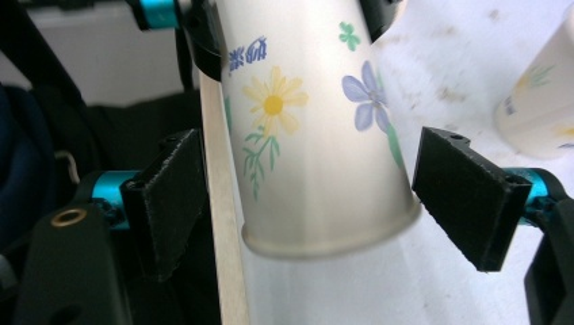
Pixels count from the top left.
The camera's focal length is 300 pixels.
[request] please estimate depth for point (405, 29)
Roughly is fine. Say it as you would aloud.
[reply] twenty-seven centimetres
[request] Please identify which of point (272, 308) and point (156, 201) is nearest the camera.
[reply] point (156, 201)
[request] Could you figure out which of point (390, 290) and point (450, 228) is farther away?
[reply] point (390, 290)
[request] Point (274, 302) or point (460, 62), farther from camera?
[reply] point (460, 62)
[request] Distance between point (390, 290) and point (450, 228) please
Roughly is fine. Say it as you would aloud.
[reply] ten centimetres
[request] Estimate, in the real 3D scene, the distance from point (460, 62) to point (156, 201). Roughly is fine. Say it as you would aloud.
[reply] twenty-seven centimetres
